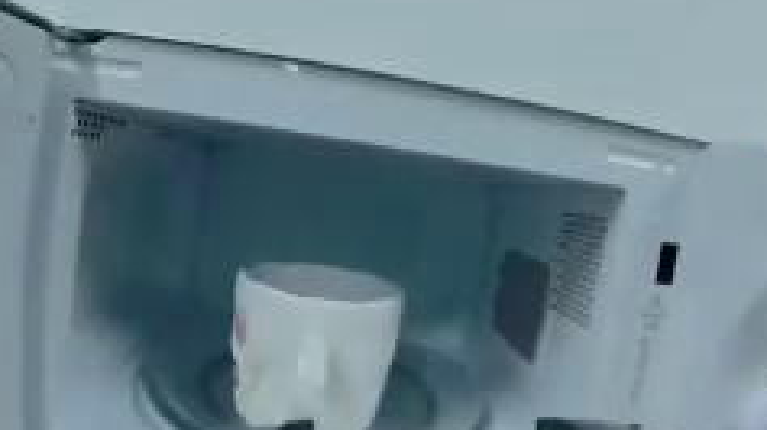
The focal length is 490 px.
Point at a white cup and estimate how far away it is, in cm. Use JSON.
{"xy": [315, 341], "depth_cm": 24.3}
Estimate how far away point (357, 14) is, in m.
1.040
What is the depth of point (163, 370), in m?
0.312
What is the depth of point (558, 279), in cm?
31.2
